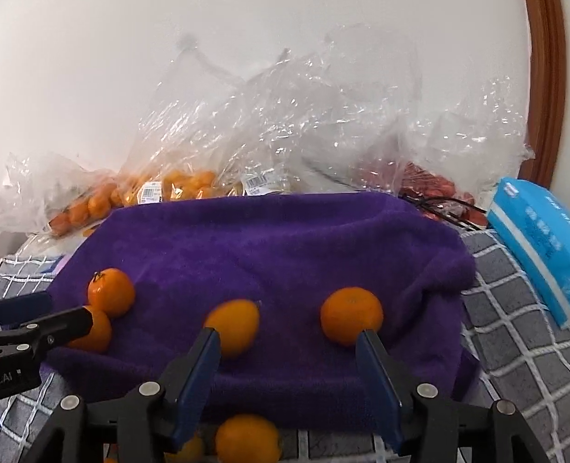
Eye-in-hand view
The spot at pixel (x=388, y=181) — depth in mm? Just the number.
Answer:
300
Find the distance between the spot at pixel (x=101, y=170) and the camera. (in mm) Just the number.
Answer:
399
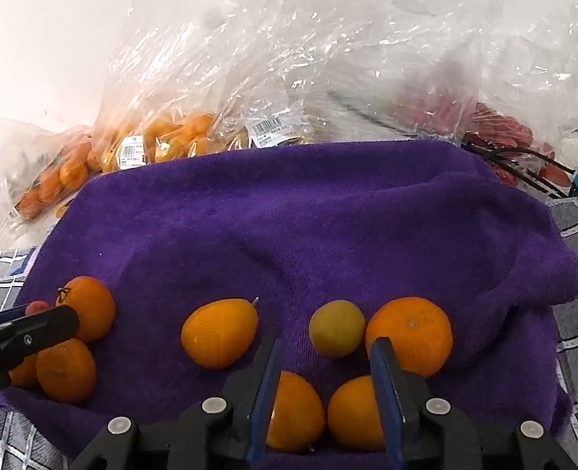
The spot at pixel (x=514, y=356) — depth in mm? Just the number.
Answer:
106
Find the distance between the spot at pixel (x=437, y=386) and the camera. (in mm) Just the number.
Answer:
126
